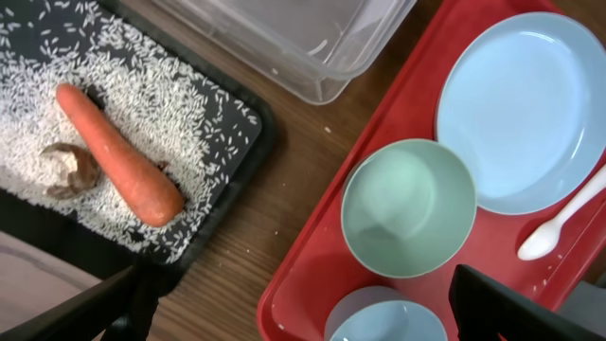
Any idea how wide the mint-green bowl is?
1. 6.4 cm
2. 3.5 cm
3. 11.8 cm
=> 3
Can you tell how far the mint-green bowl is from the camera?
1. 10.6 cm
2. 17.8 cm
3. 29.8 cm
=> 3
How much distance separates the camera from the white spoon?
1. 18.2 cm
2. 58.3 cm
3. 32.5 cm
4. 10.1 cm
=> 3
In this picture, how far from the camera is the carrot?
1. 23.2 cm
2. 48.9 cm
=> 1
Roughly how far is the mint-green bowl near (x=409, y=198) from the white spoon near (x=540, y=244) in the actual scene?
1. 10.7 cm
2. 36.9 cm
3. 24.5 cm
4. 16.2 cm
=> 4
